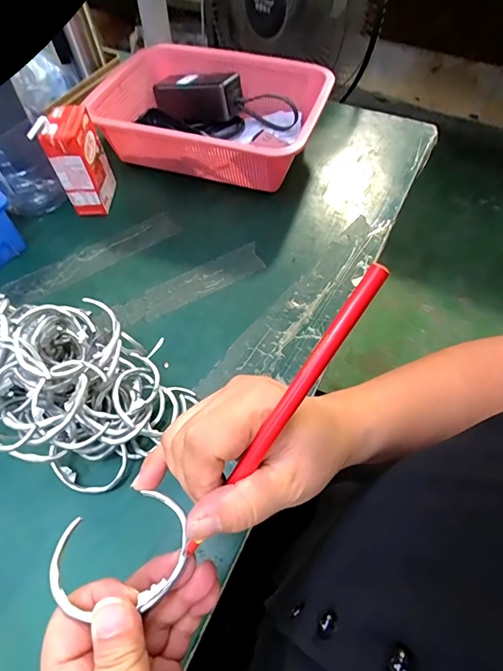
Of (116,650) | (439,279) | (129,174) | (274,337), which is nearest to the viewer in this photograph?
(116,650)

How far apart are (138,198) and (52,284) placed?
0.167 metres

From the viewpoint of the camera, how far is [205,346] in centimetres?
39.8

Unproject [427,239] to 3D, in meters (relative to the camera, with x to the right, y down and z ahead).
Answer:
(0.643, -0.350, 1.418)

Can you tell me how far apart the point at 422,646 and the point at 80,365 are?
27.0 cm

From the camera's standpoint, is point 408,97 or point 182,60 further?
point 408,97

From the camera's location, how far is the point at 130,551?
0.286 m

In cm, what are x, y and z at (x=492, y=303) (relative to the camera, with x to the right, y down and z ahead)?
(81.8, -11.0, 131.9)

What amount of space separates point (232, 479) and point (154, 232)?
379 mm

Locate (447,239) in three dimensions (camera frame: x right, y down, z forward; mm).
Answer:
(725, -357, 1440)

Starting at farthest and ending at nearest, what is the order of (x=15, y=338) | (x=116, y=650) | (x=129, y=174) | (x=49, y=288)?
(x=129, y=174) > (x=49, y=288) > (x=15, y=338) > (x=116, y=650)

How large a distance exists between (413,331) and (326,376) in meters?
0.327

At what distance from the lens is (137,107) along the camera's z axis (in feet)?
1.937

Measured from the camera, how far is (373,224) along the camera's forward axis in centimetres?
49.1

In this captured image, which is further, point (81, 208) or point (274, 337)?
point (81, 208)

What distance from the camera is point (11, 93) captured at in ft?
1.443

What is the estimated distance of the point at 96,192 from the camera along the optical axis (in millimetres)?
479

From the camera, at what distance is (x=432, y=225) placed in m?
1.446

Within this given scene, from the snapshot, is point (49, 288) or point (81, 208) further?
point (81, 208)

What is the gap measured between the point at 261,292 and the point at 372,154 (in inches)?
11.04

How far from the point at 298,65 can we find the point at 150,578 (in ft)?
2.010

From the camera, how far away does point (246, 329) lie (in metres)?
0.409

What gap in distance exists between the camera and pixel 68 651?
6.69 inches
